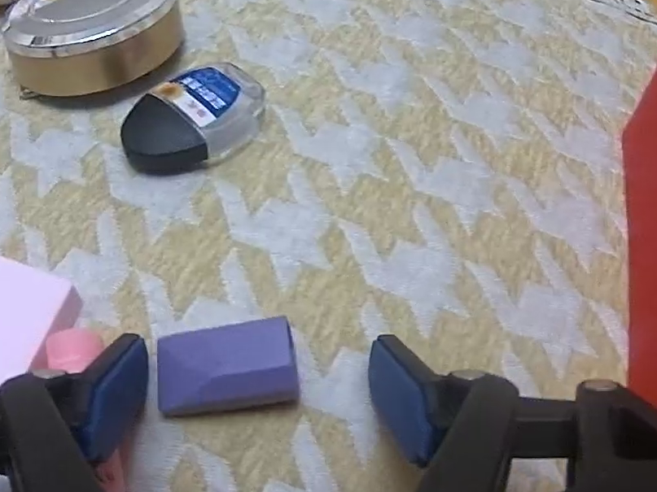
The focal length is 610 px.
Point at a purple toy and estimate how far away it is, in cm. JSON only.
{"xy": [231, 366], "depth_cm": 14.9}
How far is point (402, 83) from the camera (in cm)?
24.4
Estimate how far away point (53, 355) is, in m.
0.155
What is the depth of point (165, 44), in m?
0.236
